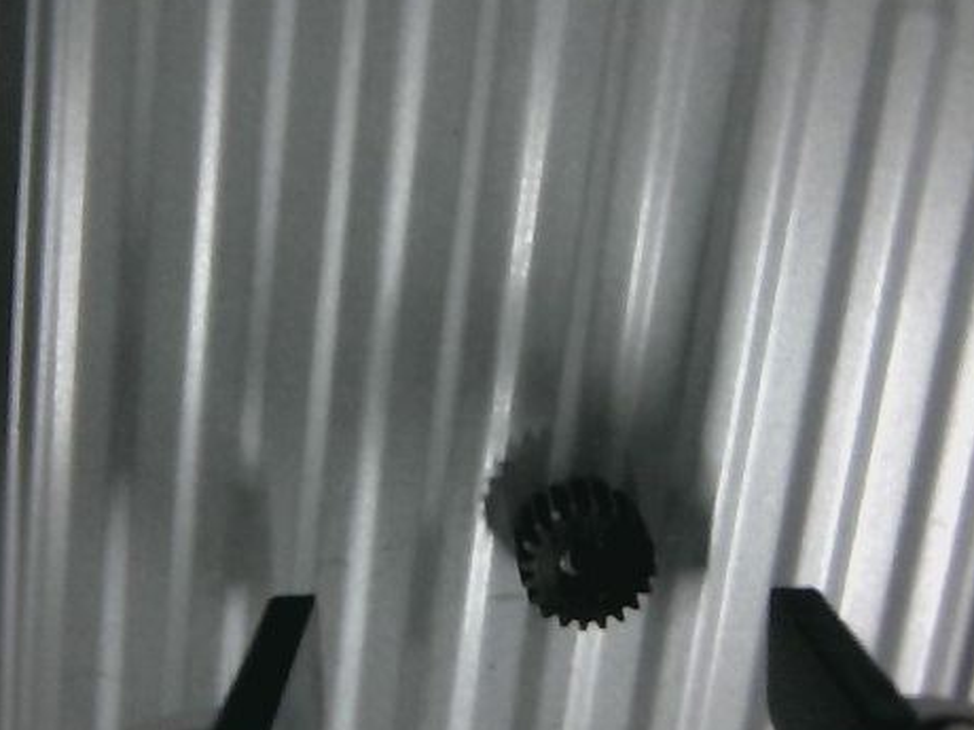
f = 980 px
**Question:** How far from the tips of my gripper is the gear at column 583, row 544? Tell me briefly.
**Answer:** 1.9 cm away.

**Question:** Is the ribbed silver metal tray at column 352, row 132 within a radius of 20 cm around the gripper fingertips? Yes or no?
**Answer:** yes

